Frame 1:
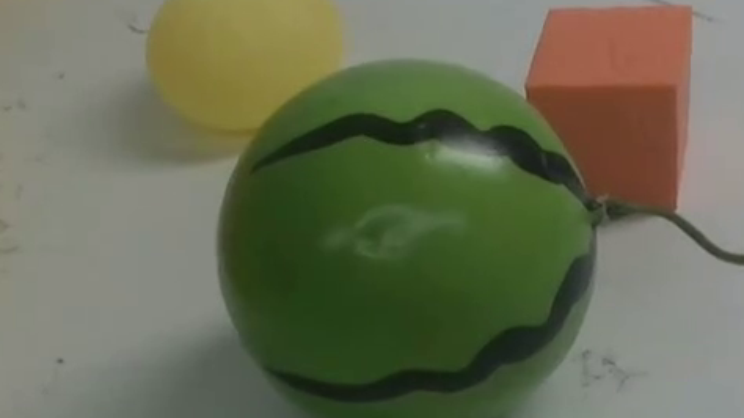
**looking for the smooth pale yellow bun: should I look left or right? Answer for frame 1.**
left

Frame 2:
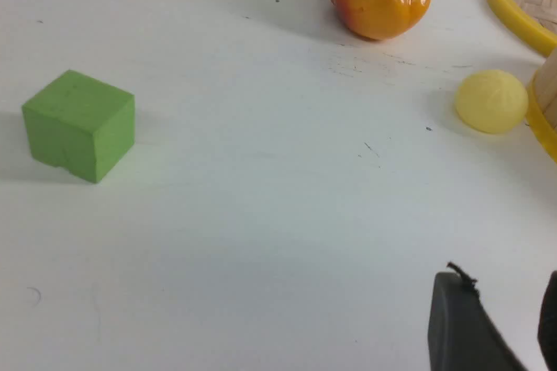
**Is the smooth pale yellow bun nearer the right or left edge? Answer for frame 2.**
right

